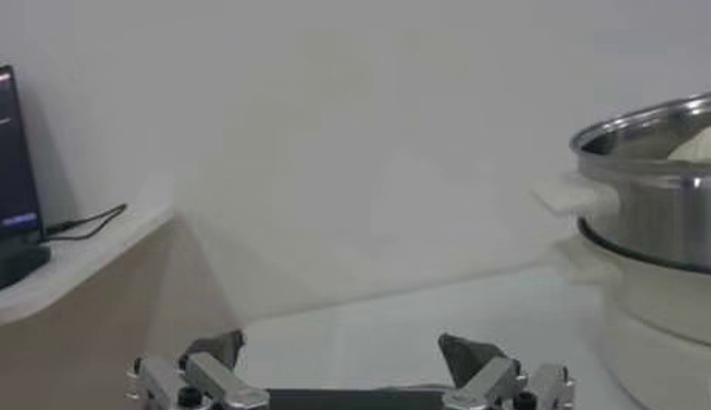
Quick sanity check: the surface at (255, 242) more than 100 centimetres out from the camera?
no
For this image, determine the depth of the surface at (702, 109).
51.0 centimetres
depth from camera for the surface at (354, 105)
70.9 centimetres
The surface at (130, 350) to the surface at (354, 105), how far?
53.6 centimetres
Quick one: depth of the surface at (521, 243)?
74.1 centimetres
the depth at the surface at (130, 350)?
80.9 centimetres
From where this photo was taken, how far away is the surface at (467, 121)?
70.7 centimetres
